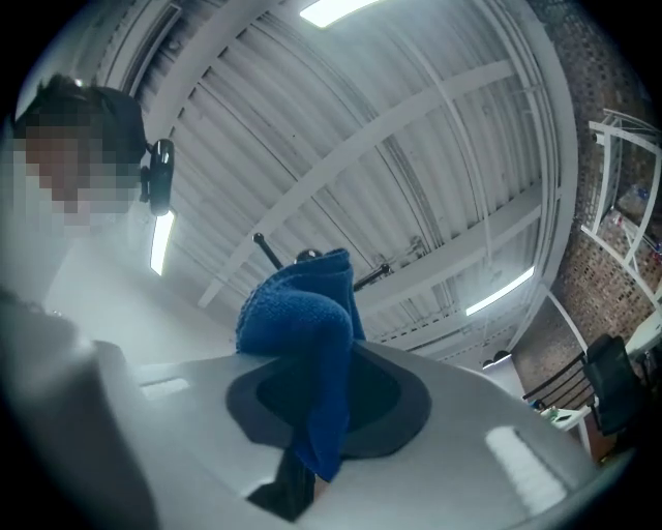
the spot at pixel (429, 264) observed depth - 1.73 m
the spot at pixel (215, 293) rearward offset from the spot at pixel (423, 200) - 0.59 m
the spot at pixel (413, 147) distance from lens - 1.14 m
distance from camera to the spot at pixel (248, 131) - 1.08 m
distance camera to the spot at pixel (369, 211) - 1.55 m
distance the spot at pixel (248, 131) to the spot at pixel (369, 211) - 1.41 m
the spot at pixel (204, 182) distance from viewpoint - 1.35 m
